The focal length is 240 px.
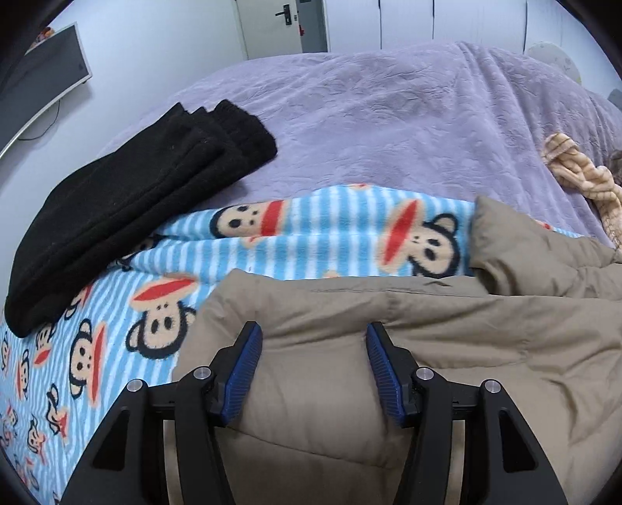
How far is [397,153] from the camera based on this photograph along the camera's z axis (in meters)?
0.250

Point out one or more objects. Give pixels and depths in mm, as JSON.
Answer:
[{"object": "tan padded jacket", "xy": [447, 330], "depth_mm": 99}, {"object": "folded black garment", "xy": [128, 218], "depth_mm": 183}, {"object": "monkey-print blanket", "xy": [117, 311], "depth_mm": 162}, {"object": "purple bedspread", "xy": [389, 128], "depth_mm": 279}]

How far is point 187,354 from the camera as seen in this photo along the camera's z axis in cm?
11.4

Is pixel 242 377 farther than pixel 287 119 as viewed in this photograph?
No

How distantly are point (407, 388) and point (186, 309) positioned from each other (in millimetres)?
161

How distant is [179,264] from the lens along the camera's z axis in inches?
6.96

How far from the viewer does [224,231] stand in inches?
7.53

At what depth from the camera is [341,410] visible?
0.267ft

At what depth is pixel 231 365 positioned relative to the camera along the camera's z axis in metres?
0.077

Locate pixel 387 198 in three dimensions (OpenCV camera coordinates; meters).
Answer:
(0.064, -0.057, 0.192)

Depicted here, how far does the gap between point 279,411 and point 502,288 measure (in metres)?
0.140

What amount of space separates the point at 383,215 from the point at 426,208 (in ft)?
0.137

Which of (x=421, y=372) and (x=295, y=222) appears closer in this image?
(x=421, y=372)

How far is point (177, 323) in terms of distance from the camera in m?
0.157

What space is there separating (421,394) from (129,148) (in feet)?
1.478

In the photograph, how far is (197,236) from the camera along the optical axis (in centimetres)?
19.4

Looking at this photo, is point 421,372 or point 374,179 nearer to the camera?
point 421,372

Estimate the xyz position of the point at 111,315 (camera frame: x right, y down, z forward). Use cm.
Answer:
(-18.5, 4.6, 15.9)
